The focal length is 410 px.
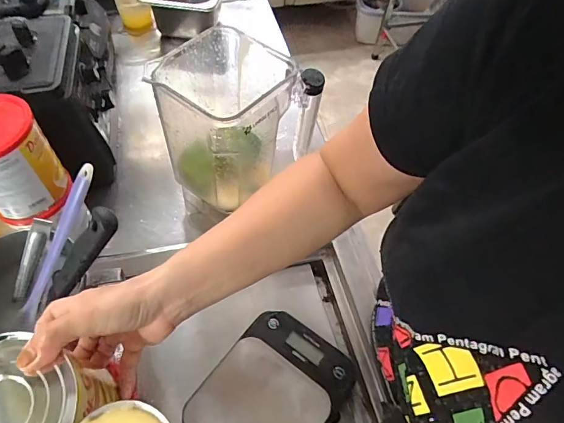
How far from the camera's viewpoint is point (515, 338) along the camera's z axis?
0.23 m

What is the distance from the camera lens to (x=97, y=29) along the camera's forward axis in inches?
29.56

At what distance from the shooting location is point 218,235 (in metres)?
0.34

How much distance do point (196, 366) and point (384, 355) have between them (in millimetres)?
248

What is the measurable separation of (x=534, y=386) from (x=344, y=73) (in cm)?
206.0

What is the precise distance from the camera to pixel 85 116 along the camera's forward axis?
0.56 metres

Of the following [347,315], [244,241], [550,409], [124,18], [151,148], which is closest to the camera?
[550,409]

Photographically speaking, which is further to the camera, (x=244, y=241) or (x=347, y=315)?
(x=347, y=315)

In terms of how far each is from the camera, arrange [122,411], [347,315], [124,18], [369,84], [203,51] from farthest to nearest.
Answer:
1. [369,84]
2. [124,18]
3. [347,315]
4. [203,51]
5. [122,411]

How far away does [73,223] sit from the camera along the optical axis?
43.4 centimetres

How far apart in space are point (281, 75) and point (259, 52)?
1.50 inches

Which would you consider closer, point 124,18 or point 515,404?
point 515,404

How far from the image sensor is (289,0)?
6.922 feet

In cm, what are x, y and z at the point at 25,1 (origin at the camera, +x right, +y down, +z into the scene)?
(-42.5, -34.7, 63.3)

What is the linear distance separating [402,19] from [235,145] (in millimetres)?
1951

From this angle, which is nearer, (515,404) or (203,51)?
(515,404)

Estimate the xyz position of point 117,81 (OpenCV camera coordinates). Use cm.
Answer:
(-35.3, -27.8, 83.8)

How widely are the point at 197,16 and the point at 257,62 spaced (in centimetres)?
40.3

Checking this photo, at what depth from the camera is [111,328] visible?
283 millimetres

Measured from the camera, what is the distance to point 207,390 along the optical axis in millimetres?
484

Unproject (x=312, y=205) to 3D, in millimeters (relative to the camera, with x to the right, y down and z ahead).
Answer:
(24, -5, 359)

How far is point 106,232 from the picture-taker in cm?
36.3

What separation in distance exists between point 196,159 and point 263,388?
0.30 m
